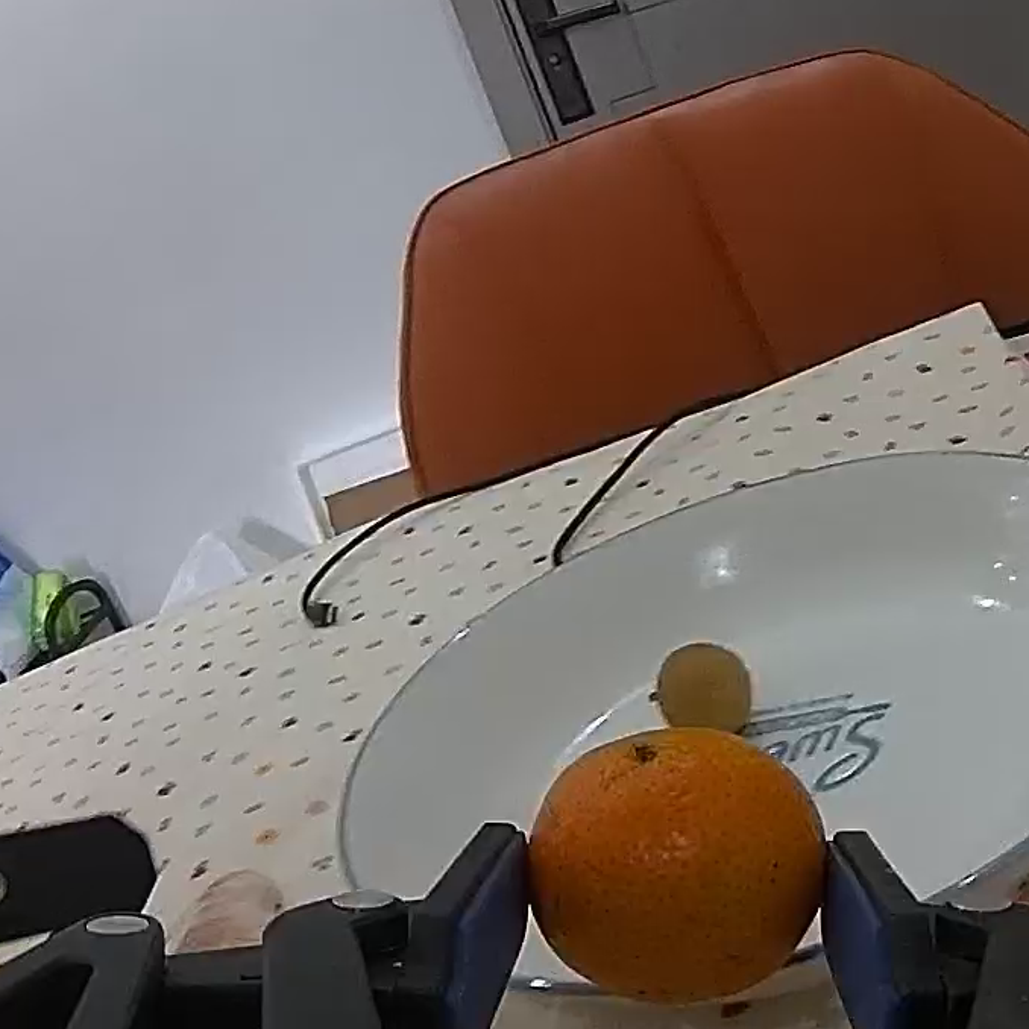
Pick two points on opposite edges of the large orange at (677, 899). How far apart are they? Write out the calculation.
Actual size: about 3.3 cm
Opposite edges: (677, 729), (677, 1003)
Size in pixels = 1003 - 729 = 274 px
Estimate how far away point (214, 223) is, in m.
1.697
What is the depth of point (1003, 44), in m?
1.583
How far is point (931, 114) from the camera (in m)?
0.709
